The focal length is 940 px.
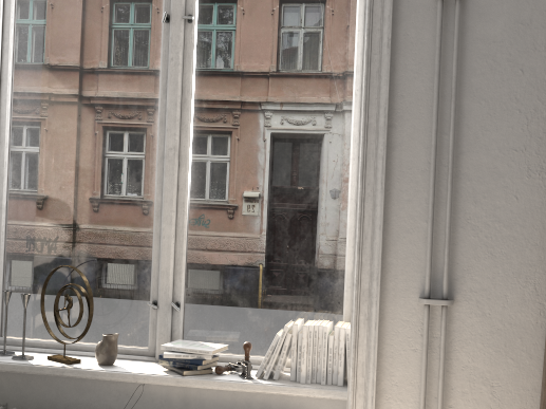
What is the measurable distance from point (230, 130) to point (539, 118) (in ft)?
4.59

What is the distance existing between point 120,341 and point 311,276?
0.94 metres

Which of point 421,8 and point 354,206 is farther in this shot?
point 354,206

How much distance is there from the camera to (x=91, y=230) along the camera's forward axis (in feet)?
14.3

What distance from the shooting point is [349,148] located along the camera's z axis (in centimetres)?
412

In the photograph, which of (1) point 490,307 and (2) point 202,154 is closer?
(1) point 490,307

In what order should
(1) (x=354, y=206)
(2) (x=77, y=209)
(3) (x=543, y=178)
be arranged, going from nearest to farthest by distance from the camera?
(3) (x=543, y=178) → (1) (x=354, y=206) → (2) (x=77, y=209)

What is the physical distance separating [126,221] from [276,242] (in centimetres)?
71

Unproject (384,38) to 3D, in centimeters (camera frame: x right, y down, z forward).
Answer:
(43, -63, 355)

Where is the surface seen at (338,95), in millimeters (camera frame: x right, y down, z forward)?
(289, -481, 4126)

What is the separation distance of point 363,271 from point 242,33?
1285 millimetres

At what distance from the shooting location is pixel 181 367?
402cm

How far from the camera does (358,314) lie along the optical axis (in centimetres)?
361

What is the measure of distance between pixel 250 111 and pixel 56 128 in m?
0.93

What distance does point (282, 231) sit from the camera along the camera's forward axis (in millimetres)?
4186

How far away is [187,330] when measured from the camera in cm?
427

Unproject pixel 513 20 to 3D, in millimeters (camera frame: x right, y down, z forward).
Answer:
(904, -690, 3490)

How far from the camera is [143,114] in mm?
4298

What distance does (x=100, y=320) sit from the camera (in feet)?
14.3

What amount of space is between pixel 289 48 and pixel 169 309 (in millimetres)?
1290

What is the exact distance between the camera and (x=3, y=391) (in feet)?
13.7

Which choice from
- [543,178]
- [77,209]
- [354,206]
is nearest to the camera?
[543,178]

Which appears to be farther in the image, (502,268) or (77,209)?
(77,209)
